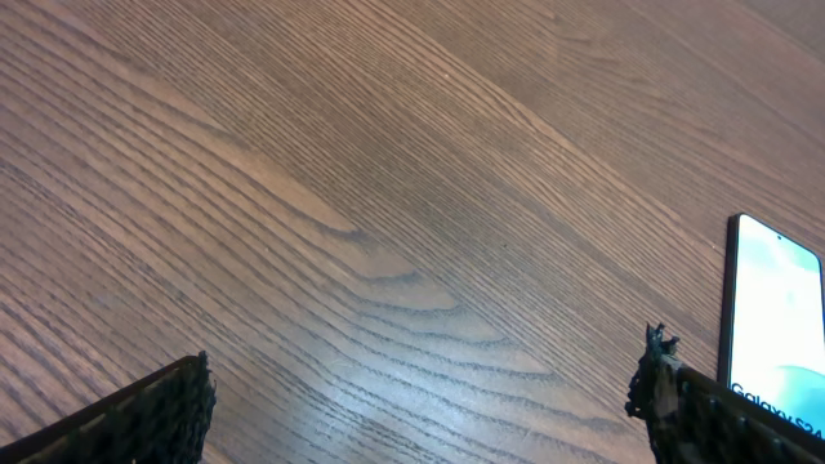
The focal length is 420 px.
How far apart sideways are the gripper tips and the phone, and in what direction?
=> 239 mm right
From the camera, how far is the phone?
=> 277 mm
